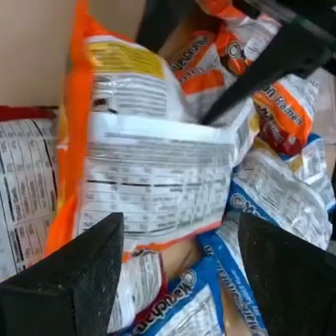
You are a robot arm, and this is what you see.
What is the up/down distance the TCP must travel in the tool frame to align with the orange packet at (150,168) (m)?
up 0.005 m

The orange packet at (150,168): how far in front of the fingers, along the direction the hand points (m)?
approximately 0.046 m

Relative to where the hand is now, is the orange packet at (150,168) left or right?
left

